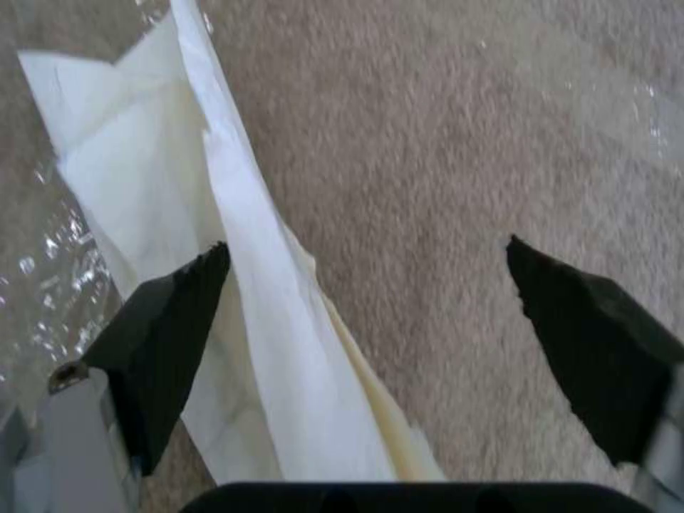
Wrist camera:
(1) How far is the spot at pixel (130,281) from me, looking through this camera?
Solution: ~12.9cm
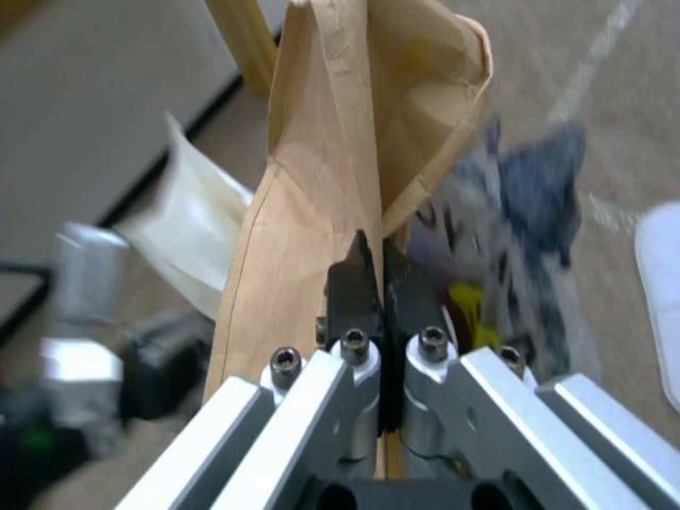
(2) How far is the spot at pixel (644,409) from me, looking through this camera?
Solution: ~45.5cm
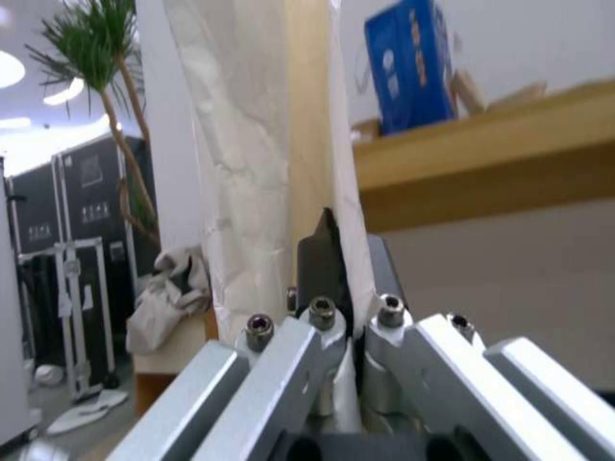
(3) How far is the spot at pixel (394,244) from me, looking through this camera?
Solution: ~136.0cm
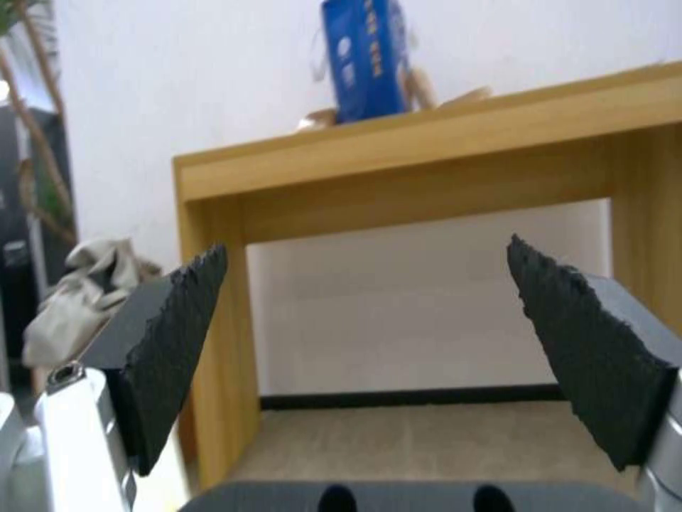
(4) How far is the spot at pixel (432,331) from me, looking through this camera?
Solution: ~142.0cm
